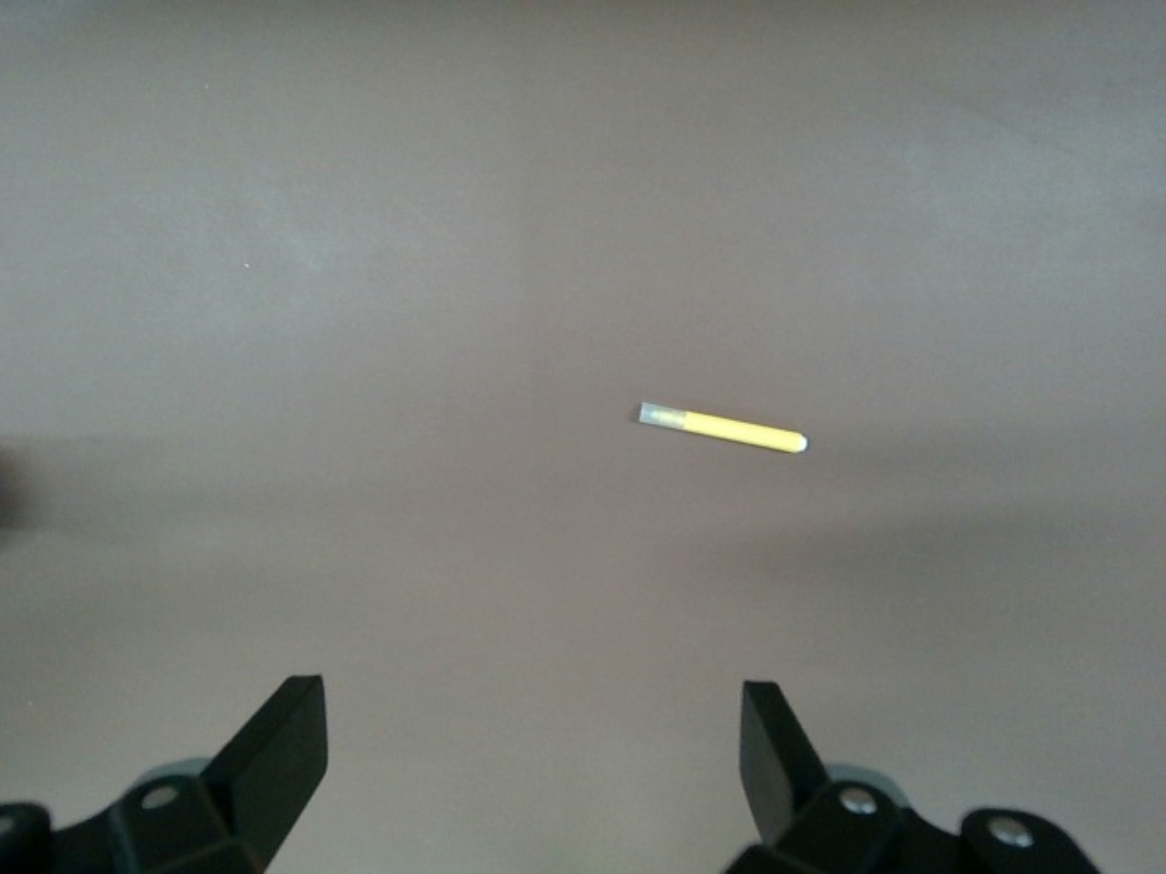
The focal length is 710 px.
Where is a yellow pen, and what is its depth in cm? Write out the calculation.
Pixel: (722, 426)
Edge pixels: (636, 410), (807, 445)
Apparent size = √((807 - 636)² + (445 - 410)²) = 175 px
Real size ≈ 13.7 cm
Distance from the camera = focal length × real size / apparent size = 710 × 13.7 / 175 = 55.6 cm
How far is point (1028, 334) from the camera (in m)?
0.538
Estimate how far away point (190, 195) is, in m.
0.532
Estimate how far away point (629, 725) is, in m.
0.596
